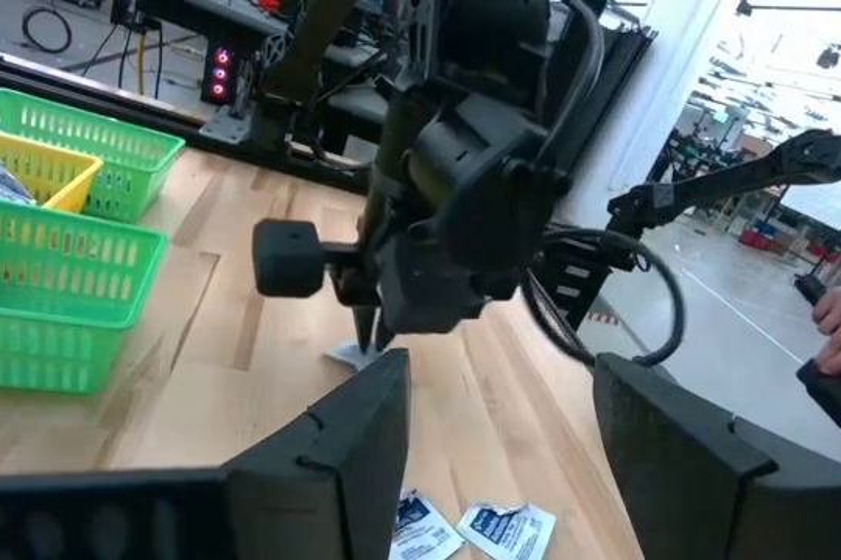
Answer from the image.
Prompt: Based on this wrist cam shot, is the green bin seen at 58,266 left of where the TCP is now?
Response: yes

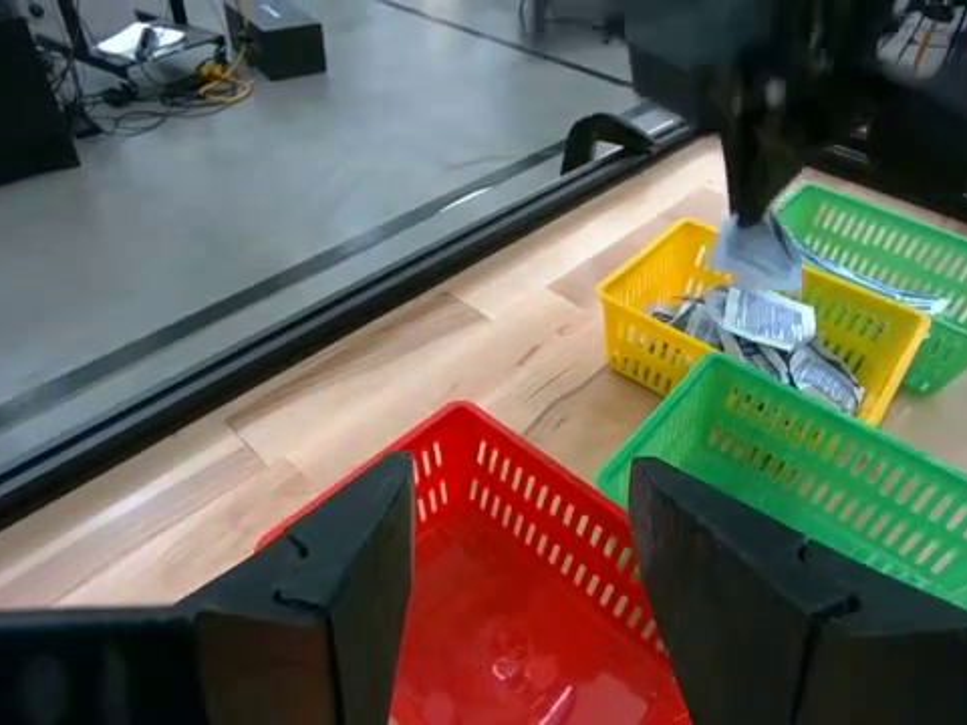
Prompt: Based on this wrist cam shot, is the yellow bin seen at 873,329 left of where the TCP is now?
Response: no

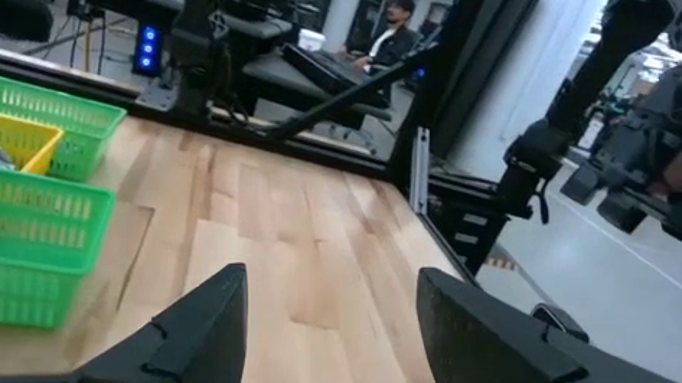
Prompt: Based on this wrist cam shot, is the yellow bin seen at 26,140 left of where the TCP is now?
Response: yes

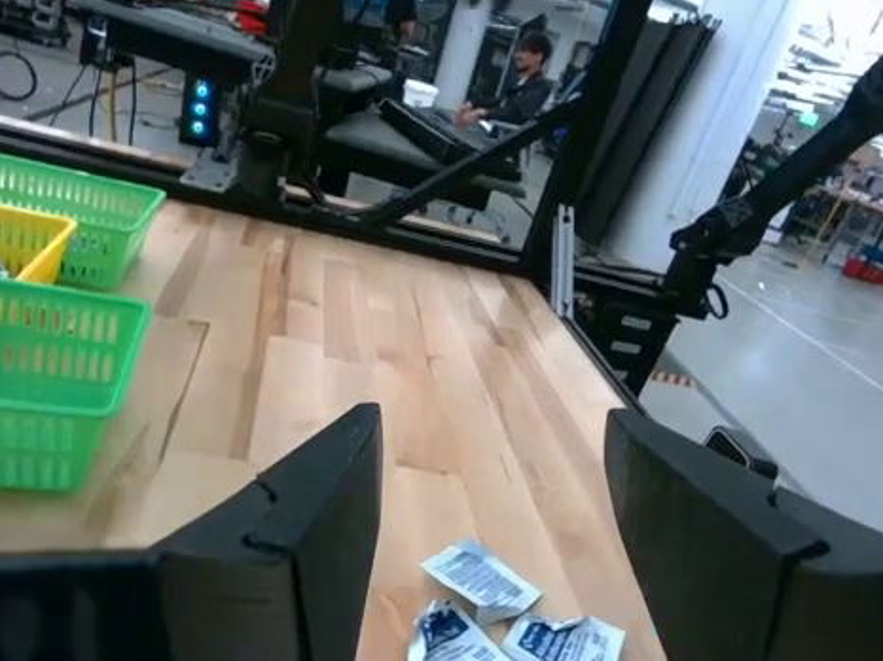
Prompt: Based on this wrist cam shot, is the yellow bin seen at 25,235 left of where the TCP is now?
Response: yes

